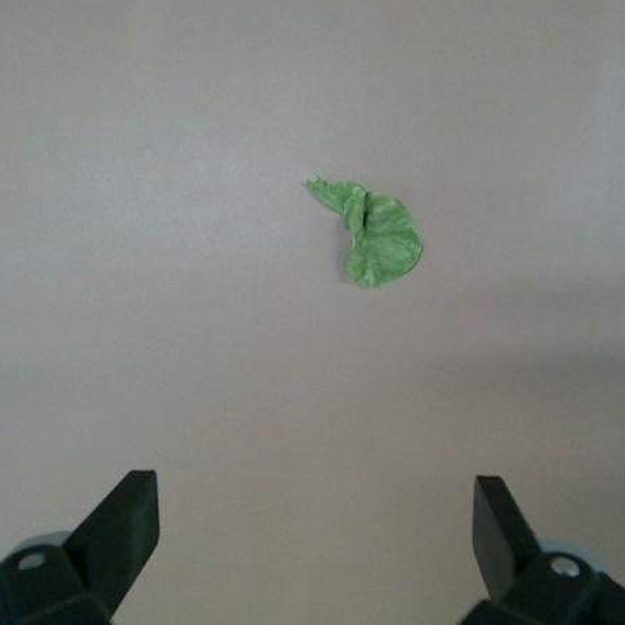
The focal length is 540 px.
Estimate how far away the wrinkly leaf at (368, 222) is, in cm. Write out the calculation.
Physical size ≈ 11.8 cm
Opposite edges: (352, 183), (393, 279)
Apparent size = √((393 - 352)² + (279 - 183)²) = 104 px
Distance = focal length · physical size / apparent size = 540 · 11.8 / 104 = 61.3 cm
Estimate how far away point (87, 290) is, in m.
0.645
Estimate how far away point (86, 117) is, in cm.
62.2
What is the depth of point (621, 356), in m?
0.618
